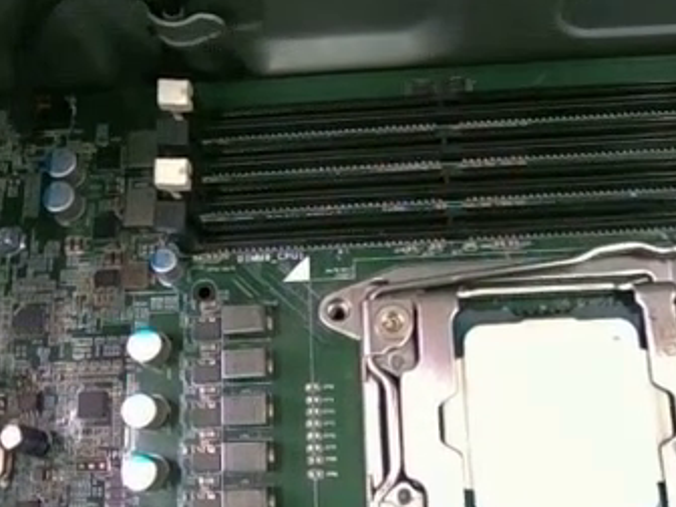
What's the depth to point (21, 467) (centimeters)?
18.2 cm
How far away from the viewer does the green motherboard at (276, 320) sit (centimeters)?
18.8 cm
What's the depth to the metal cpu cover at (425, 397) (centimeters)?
17.5 cm
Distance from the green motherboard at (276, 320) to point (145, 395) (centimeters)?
3.5 cm
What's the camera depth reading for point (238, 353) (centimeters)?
18.0 cm
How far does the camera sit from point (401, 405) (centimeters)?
17.6 cm
